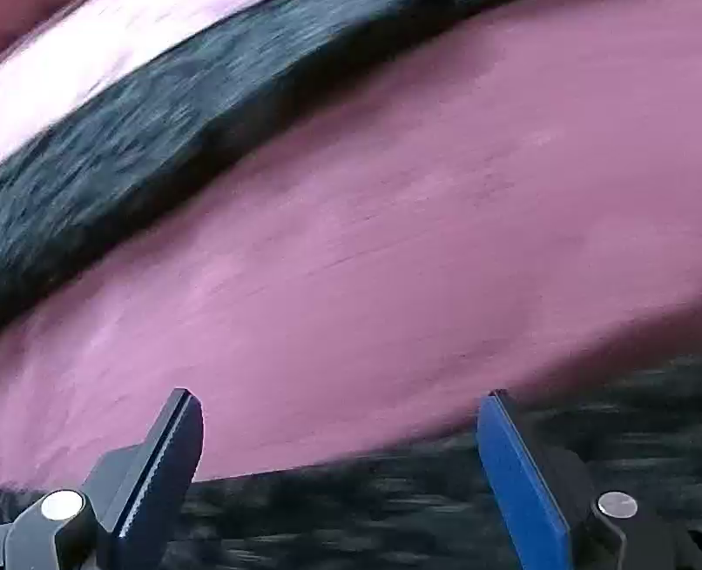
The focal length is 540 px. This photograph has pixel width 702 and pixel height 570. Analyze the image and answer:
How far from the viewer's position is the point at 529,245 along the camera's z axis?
15.5cm

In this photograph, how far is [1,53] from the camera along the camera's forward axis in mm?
792

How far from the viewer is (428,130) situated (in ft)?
0.664

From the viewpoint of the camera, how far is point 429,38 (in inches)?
9.71

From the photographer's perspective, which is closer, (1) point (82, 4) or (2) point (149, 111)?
(2) point (149, 111)

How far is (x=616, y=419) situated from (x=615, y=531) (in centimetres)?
5.4

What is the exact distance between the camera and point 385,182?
0.632 feet

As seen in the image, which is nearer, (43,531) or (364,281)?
(43,531)

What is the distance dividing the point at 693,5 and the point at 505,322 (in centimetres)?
20.2

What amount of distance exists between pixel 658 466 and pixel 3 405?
237 mm

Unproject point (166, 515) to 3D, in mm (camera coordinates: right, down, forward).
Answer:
(-33, 42, 87)

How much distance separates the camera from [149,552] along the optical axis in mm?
77

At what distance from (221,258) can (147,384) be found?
55 mm

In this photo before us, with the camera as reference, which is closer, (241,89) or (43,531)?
(43,531)

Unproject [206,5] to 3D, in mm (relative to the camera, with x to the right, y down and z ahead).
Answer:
(-125, -241, 410)

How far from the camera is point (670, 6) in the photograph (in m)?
0.204

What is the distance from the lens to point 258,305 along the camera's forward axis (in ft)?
0.583

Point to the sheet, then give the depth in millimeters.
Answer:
[473, 209], 171 millimeters
